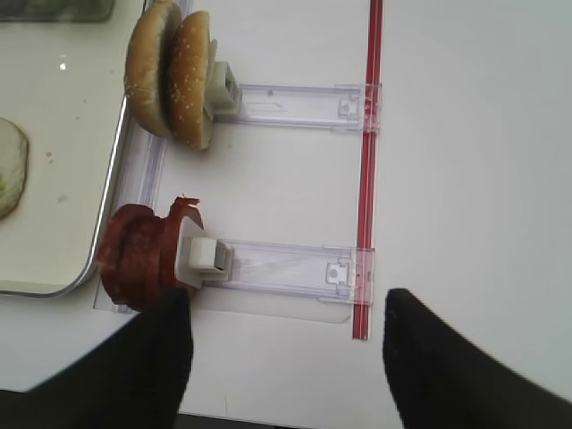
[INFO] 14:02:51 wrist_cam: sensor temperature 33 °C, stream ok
Prompt: how much further back is pixel (392,174) compared to the point located at (138,254)
(in centimeters)
Response: approximately 5.9 centimeters

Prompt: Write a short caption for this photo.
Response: Toy burger pieces on a white table

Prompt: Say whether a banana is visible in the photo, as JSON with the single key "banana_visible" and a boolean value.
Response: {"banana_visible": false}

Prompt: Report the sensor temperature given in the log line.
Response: 33 °C

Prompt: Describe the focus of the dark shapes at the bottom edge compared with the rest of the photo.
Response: Blurry, while the rest is sharper

